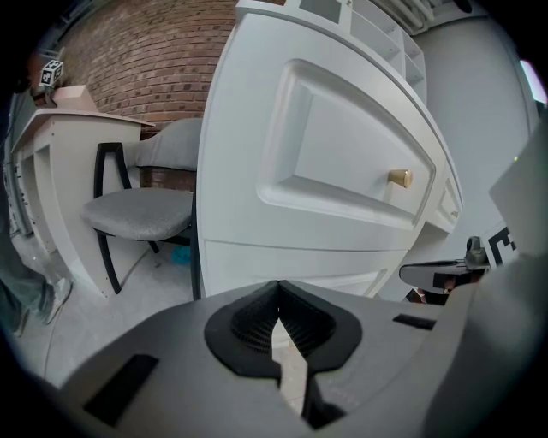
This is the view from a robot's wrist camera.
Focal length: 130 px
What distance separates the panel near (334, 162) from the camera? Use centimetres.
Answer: 10.3 centimetres
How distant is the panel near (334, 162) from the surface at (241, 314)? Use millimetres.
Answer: 132 millimetres
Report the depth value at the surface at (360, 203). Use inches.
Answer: 5.1 inches
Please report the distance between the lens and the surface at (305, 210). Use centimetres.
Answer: 11.7 centimetres
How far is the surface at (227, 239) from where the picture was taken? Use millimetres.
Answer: 116 millimetres
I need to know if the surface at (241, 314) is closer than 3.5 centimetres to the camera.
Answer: no
